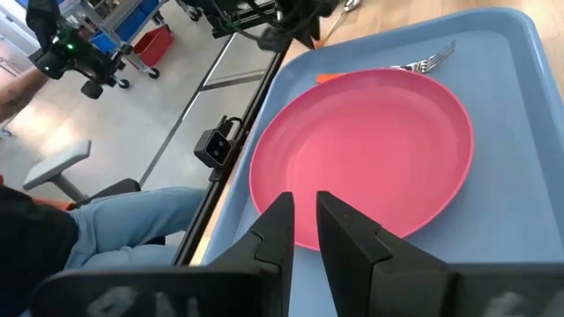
**Question:** Is the fork at (421,65) closest to the left or right edge of the photo?
**Answer:** Right.

**Question:** Say the fork at (421,65) is blown leftward. Does it drift toward the middle or the edge of the image?
**Answer:** The middle.

